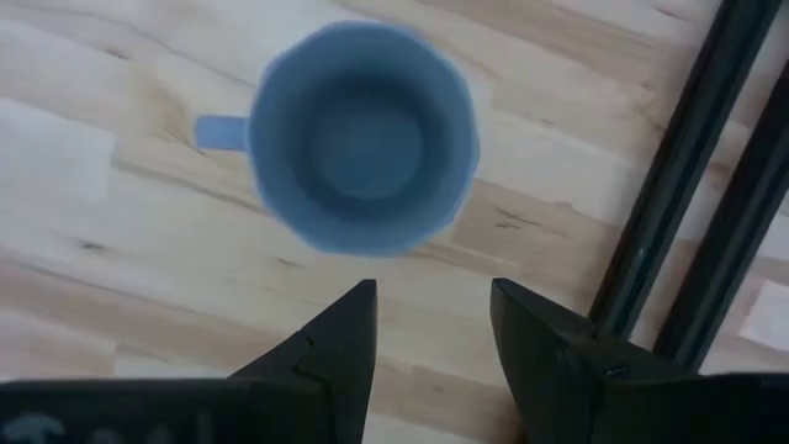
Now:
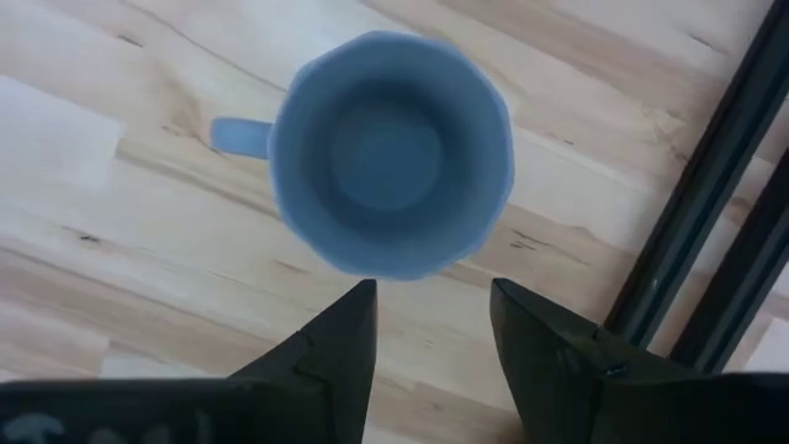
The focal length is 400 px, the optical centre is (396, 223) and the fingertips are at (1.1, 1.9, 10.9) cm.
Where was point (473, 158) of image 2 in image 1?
[447, 140]
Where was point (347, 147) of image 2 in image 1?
[329, 142]
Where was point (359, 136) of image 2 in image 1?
[340, 130]
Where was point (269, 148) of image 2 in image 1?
[246, 139]
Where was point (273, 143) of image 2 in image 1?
[249, 134]
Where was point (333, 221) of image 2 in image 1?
[316, 209]
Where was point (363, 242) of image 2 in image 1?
[345, 226]
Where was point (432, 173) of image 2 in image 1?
[414, 160]
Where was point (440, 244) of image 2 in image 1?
[417, 226]
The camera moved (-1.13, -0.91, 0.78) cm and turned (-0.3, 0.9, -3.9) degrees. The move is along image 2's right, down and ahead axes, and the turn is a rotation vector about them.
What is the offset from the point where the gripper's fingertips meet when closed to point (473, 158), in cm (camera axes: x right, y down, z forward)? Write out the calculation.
In image 1: (447, 140)
Lens distortion: small
Without the rotation = (447, 140) rotated by (0.3, -0.9, 3.9) degrees = (446, 141)
Parallax in x = 446 - 473 = -27 px
Pixels from centre = 446 - 396 = 50 px
Depth = (focal length · move right - pixels from centre · move ahead) / parallax = (400 · (-1.13) - 50 · 0.78) / (-27) = (-452 - 39) / (-27) = -491 / (-27) = 18.2 cm
Right of the camera = (x - centre x) · depth / focal length = (473 - 396) · 18.2 / 400 = 3.5 cm
Down from the camera = (y - centre y) · depth / focal length = (158 - 223) · 18.2 / 400 = -3.0 cm
From the fingertips = (right, down, depth) - fingertips = (3.5, -3.0, 18.2) - (1.1, 1.9, 10.9) = (2.4, -4.9, 7.3) cm
Between the fingers? no
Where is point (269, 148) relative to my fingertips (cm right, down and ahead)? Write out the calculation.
In image 1: (246, 139)
Lens distortion: small
Without the rotation = (246, 139) rotated by (0.3, -0.9, 3.9) degrees = (245, 126)
Parallax in x = 245 - 269 = -24 px
Pixels from centre = 245 - 396 = -151 px
Depth = (focal length · move right - pixels from centre · move ahead) / parallax = (400 · (-1.13) - (-151) · 0.78) / (-24) = (-452 - (-117.78)) / (-24) = -334.22 / (-24) = 13.9 cm
Right of the camera = (x - centre x) · depth / focal length = (269 - 396) · 13.9 / 400 = -4.4 cm
Down from the camera = (y - centre y) · depth / focal length = (148 - 223) · 13.9 / 400 = -2.6 cm
From the fingertips = (right, down, depth) - fingertips = (-4.4, -2.6, 13.9) - (1.1, 1.9, 10.9) = (-5.5, -4.5, 3.0) cm
Between the fingers? no
